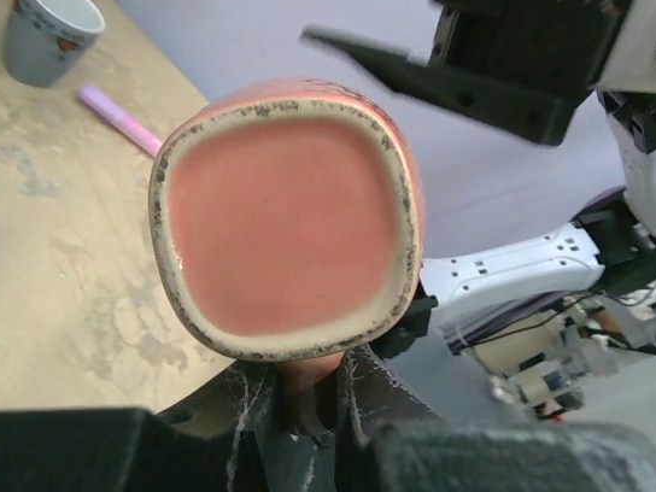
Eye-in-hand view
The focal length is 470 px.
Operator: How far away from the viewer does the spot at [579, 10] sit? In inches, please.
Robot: 7.7 inches
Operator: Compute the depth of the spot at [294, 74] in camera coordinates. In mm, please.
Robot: 701 millimetres
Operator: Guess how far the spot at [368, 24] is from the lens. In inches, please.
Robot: 25.7 inches
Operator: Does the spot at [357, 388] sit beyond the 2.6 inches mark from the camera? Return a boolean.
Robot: True
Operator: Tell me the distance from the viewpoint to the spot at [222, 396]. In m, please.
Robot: 0.084 metres
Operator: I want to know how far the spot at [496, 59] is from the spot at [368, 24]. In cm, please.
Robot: 48.1 centimetres
